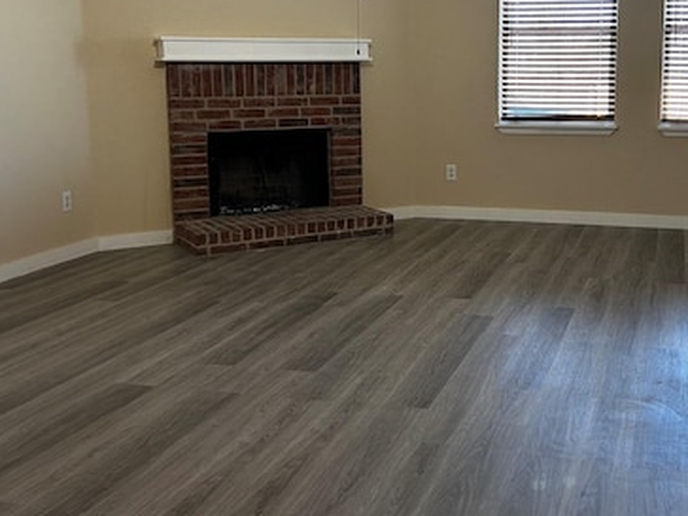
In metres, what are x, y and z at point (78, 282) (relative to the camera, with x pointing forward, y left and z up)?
(5.02, 1.48, -0.13)

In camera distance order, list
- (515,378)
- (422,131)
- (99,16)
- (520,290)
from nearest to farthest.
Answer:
(515,378)
(520,290)
(99,16)
(422,131)

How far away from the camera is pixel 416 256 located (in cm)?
540

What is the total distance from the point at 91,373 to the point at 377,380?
3.74 ft

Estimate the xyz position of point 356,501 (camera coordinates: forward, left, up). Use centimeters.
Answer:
(247, -4, -68)

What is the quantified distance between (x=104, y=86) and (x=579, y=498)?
4343 mm

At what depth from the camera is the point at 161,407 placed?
126 inches

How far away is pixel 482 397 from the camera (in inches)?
123

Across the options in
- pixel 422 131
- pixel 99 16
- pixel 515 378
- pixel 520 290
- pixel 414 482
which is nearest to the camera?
pixel 414 482

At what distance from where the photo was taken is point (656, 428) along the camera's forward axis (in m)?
2.82

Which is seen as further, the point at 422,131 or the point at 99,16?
the point at 422,131

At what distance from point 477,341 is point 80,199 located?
3086 mm

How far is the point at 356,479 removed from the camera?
8.53 feet

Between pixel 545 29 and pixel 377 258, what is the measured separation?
225 cm

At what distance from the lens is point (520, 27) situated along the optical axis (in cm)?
616

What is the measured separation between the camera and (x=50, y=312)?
4438 mm

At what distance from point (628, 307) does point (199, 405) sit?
2196 millimetres

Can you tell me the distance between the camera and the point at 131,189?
5881mm

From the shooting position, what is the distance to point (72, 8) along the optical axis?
5.45 metres

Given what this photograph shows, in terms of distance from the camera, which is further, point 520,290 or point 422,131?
point 422,131

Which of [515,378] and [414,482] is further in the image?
[515,378]

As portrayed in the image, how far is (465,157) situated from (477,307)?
8.23 ft

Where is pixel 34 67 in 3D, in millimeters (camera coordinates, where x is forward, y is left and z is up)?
(5197, 1812, 1137)
